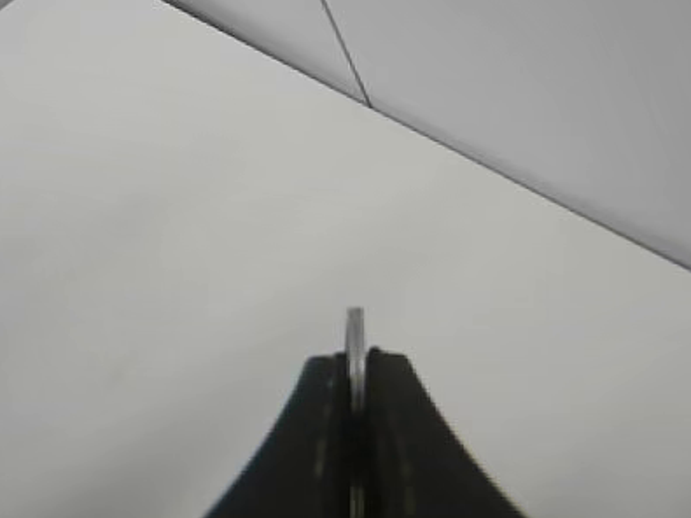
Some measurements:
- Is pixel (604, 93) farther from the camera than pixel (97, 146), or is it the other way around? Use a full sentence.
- Of pixel (604, 93) and pixel (97, 146), the one sitting further away is pixel (97, 146).
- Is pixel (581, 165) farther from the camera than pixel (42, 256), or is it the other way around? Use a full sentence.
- Of pixel (581, 165) and pixel (42, 256), the one sitting further away is pixel (42, 256).
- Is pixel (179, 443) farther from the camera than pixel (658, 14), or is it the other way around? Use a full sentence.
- Of pixel (179, 443) and pixel (658, 14), the one sitting further away is pixel (179, 443).
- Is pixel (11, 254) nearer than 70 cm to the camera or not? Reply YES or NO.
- YES
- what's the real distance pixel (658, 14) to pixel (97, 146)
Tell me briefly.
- Straight-line distance, pixel (658, 14) to pixel (97, 146): 38.2 cm.
